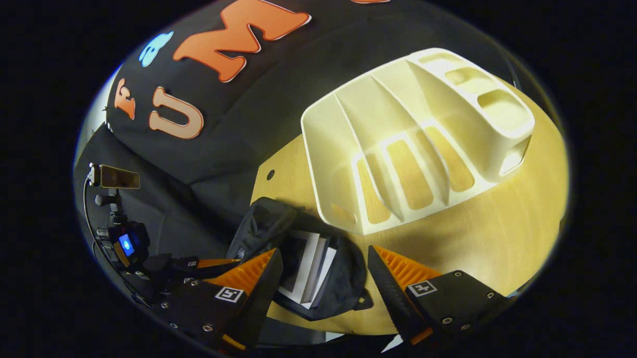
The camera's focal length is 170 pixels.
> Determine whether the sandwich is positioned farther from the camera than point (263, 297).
No sandwich in view
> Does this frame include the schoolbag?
Yes
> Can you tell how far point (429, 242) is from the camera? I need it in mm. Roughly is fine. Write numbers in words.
One hundred ninety-five millimetres
